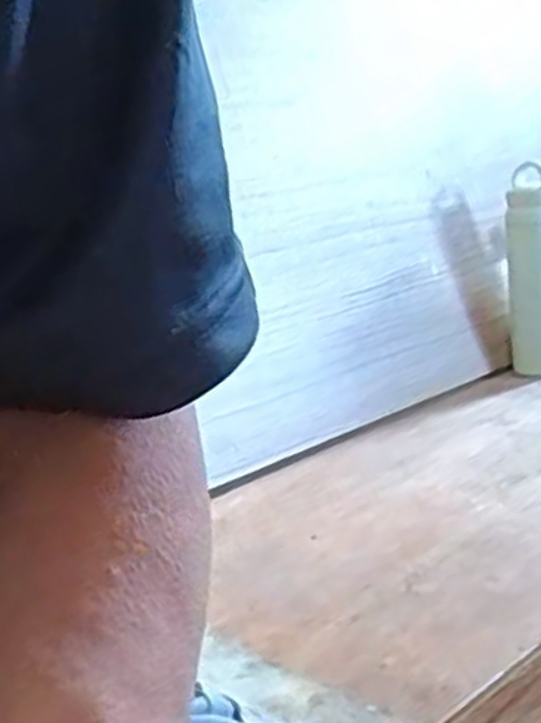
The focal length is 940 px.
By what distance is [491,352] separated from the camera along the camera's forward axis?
111.6 cm

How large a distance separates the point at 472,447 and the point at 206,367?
2.286 feet

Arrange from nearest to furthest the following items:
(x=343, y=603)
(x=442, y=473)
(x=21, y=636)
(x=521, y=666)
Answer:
1. (x=21, y=636)
2. (x=521, y=666)
3. (x=343, y=603)
4. (x=442, y=473)

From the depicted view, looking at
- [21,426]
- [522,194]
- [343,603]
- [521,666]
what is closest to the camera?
[21,426]

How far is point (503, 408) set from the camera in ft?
3.285

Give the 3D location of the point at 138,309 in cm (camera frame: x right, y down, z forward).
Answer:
(-3.1, -1.2, 22.7)

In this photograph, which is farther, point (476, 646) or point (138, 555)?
point (476, 646)

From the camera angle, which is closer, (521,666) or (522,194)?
(521,666)

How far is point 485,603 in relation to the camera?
1.920 ft

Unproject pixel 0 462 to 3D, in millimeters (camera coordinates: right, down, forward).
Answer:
(-68, 26, 239)

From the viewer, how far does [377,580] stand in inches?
25.33

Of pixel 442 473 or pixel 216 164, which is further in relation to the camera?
pixel 442 473

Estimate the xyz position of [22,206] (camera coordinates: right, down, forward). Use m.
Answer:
(-0.054, -0.034, 0.214)

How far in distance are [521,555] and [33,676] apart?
0.498 m

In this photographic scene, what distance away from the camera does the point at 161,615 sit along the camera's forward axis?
8.92 inches

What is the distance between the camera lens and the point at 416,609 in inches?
23.36

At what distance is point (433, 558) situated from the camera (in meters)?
0.667

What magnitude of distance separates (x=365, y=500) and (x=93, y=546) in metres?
0.584

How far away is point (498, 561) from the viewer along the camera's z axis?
645 millimetres

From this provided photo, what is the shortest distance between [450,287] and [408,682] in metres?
0.675

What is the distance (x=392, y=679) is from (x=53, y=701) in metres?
0.353

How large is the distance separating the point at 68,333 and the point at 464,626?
16.30 inches

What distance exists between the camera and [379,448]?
895 mm
